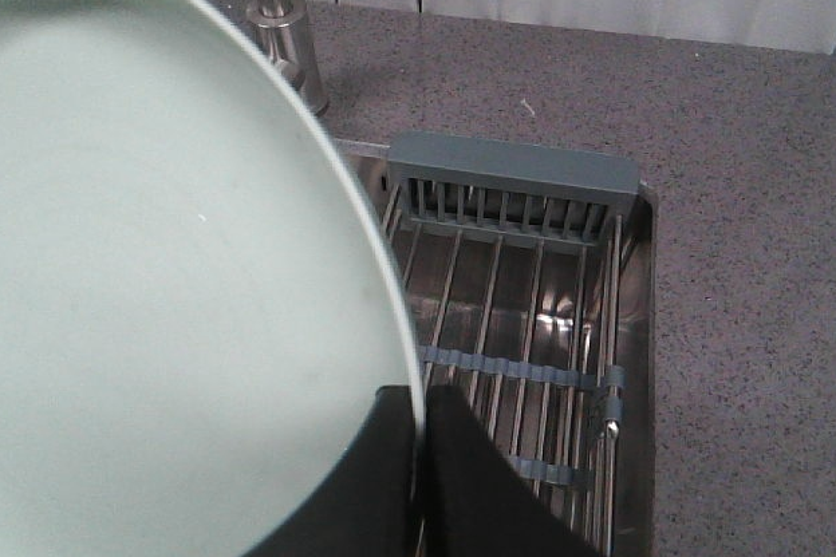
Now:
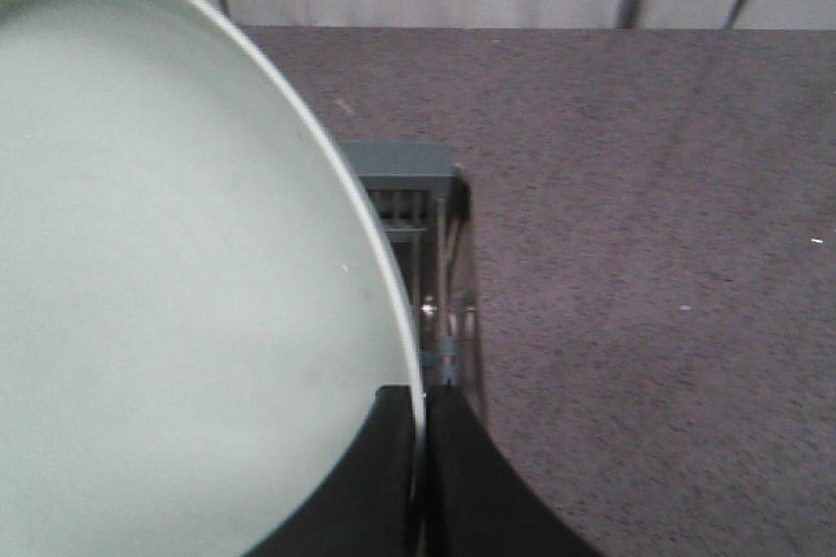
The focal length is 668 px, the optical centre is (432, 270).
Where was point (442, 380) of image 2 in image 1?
[605, 413]
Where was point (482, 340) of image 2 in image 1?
[656, 378]
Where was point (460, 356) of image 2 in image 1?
[625, 389]
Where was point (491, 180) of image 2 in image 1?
[679, 205]
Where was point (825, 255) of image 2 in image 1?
out of view
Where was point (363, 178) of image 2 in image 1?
[540, 185]
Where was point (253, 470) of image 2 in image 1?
hidden
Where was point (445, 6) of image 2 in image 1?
[645, 12]
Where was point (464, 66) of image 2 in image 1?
[660, 78]
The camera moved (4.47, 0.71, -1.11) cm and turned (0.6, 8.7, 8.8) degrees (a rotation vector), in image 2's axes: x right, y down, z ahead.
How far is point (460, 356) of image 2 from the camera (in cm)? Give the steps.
Match in image 1: (625, 389)
Lens distortion: small
Corrected for the turn = (625, 389) rotated by (-0.6, -8.7, -8.8) degrees = (535, 370)
Disparity in x = 535 − 460 = 75 px
Pixels from centre = 535 − 432 = 103 px
Depth = (focal length × move right − pixels from centre × move ahead) / disparity = (668 × 4.47 − 103 × (-1.11)) / 75 = (2985.96 − (-114.33)) / 75 = 3100.29 / 75 = 41.3 cm
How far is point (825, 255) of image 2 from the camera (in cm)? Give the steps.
Match in image 1: out of view, so can't triangulate
Estimated depth ≈ 44.4 cm
